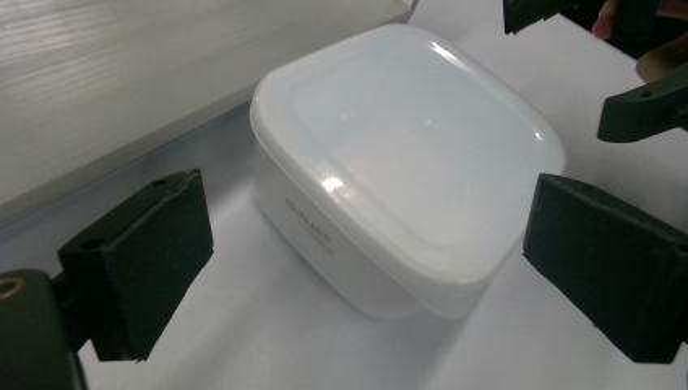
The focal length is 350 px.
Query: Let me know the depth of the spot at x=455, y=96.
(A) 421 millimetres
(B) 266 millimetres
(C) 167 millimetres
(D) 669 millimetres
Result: C
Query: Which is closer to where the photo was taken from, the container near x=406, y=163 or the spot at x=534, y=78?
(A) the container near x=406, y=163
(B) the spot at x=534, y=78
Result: A
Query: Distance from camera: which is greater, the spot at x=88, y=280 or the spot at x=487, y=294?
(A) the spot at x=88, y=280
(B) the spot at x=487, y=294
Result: B
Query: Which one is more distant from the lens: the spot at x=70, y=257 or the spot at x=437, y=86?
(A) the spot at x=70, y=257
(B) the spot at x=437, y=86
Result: B
